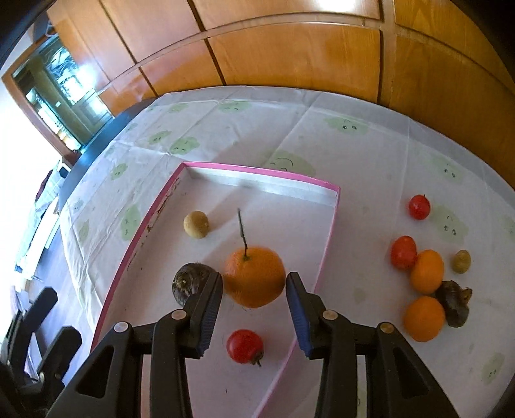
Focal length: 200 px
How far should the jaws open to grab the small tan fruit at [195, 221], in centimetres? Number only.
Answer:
2.6
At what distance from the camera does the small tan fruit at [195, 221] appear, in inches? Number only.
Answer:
7.3
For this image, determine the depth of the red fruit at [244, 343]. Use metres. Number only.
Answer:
0.125
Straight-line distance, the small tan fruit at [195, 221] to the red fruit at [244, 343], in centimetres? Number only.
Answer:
11.8
